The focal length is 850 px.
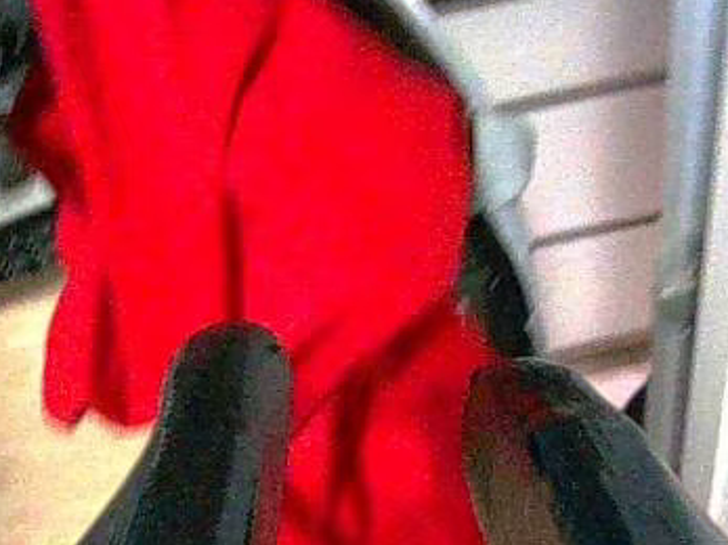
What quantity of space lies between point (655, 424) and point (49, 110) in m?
0.34

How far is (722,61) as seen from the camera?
33.4cm

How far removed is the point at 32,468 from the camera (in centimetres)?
40.8

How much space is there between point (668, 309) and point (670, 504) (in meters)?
0.37

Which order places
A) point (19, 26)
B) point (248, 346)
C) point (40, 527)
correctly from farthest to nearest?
point (40, 527) > point (19, 26) > point (248, 346)

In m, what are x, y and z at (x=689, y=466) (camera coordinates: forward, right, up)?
(0.438, 0.164, -0.099)

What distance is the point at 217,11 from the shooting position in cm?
29.6

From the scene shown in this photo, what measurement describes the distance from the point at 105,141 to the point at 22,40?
1.85 inches

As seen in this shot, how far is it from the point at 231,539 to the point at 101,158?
24.5 cm

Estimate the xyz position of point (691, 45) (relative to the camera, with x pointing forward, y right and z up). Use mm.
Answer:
(346, 128, 89)

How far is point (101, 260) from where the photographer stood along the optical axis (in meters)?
0.29

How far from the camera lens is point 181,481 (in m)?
0.07

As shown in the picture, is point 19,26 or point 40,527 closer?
point 19,26

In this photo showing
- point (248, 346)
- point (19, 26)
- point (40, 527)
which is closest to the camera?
point (248, 346)

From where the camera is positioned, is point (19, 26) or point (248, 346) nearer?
point (248, 346)

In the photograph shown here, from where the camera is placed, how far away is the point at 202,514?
0.06 metres

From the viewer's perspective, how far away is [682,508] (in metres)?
0.07

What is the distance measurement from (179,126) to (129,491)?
0.24 metres

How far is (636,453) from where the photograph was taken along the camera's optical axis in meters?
0.07

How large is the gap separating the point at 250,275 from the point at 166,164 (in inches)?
1.89

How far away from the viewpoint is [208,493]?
0.07 meters

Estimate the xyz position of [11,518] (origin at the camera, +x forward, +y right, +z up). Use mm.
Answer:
(419, -181, -126)
